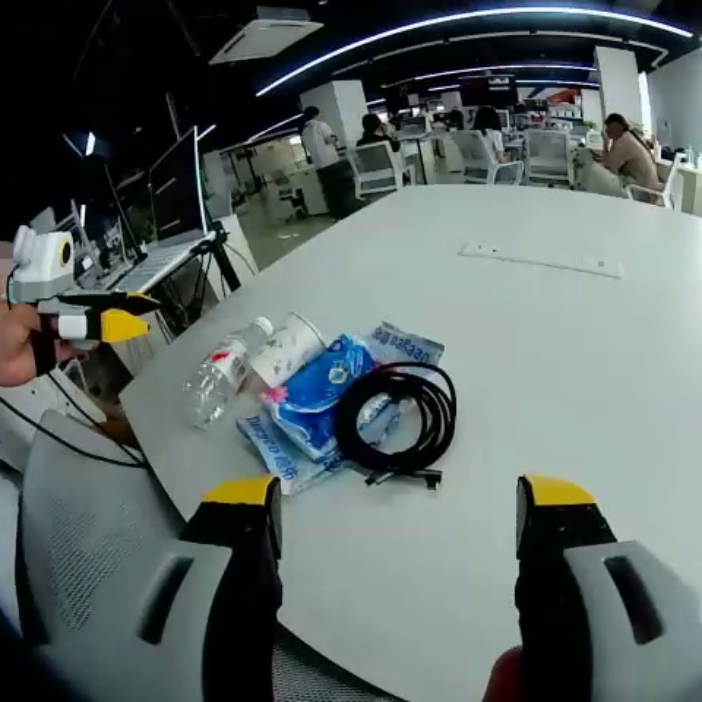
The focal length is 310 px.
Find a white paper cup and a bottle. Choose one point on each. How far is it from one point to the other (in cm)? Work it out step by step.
White paper cup: pixel (296, 342), depth ≈ 32.8 cm
Bottle: pixel (218, 379), depth ≈ 32.8 cm
Offset across the image ≈ 11.2 cm
Depth offset = 32.8 − 32.8 = 0.0 cm
Total distance = √(offset across the image² + depth offset²) = √(11.2² + 0.0²) = 11.2 cm
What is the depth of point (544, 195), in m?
0.780
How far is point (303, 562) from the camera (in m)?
0.188
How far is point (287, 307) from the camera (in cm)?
50.8
